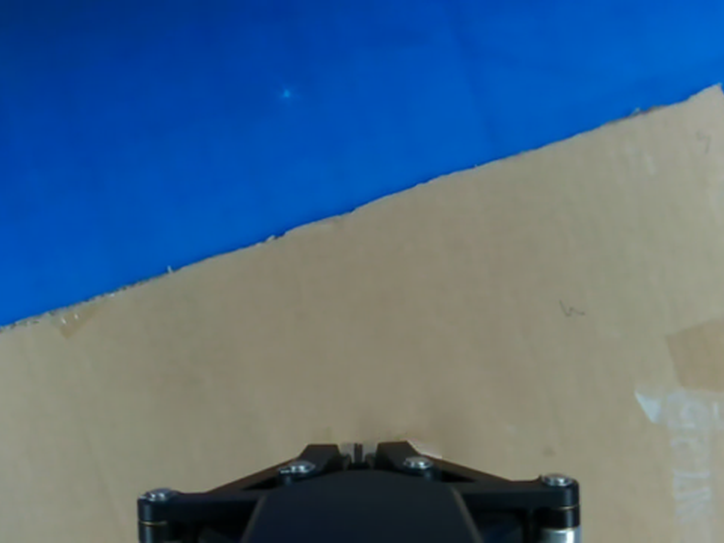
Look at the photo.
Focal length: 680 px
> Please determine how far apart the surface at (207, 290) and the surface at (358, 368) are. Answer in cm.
About 8.5 centimetres
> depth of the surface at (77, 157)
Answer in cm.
About 34.2 centimetres
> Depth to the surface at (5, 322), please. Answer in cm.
About 34.5 centimetres
